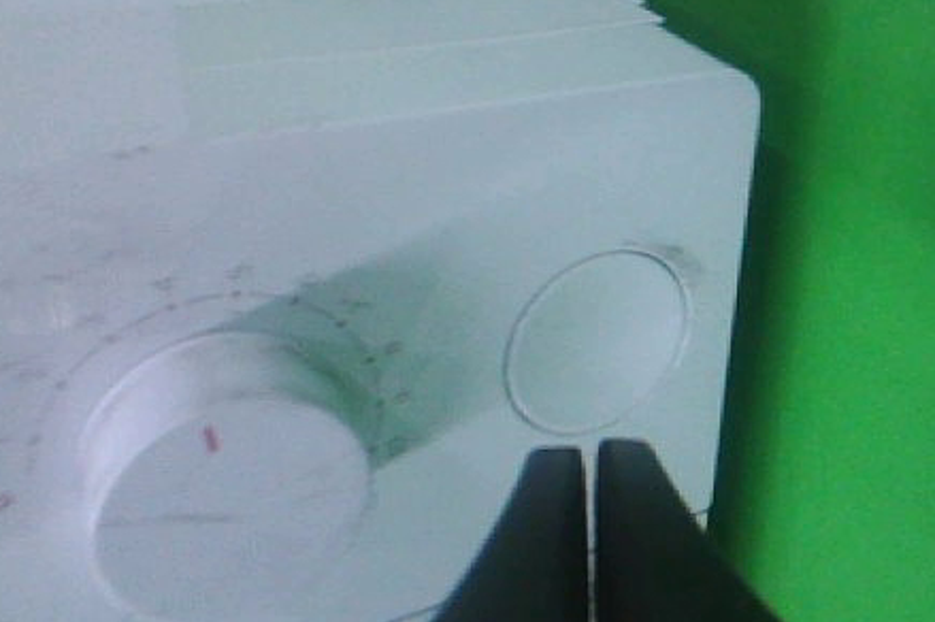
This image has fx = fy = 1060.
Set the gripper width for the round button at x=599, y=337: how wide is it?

roughly 3.6 centimetres

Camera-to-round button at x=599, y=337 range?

roughly 18.0 centimetres

